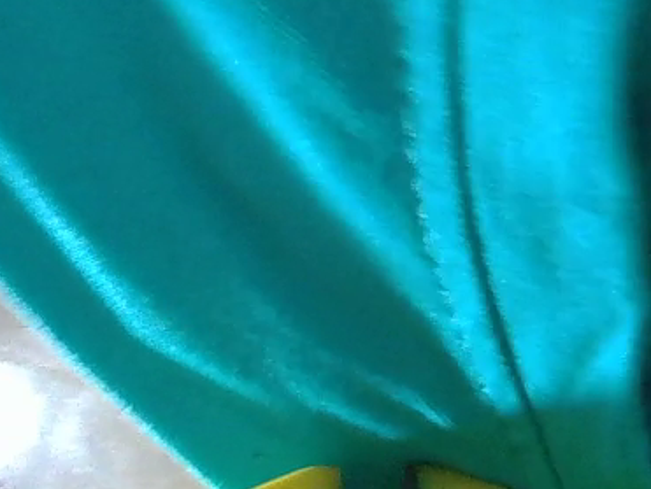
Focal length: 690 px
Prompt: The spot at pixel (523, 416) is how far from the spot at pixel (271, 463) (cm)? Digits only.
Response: 4.0

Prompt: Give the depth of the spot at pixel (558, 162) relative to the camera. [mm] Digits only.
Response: 67

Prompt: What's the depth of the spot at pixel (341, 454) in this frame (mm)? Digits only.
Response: 92

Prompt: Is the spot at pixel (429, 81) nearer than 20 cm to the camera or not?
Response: Yes.

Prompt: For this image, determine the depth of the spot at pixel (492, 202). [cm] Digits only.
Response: 7.1

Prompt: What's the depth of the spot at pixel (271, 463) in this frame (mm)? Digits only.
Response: 100

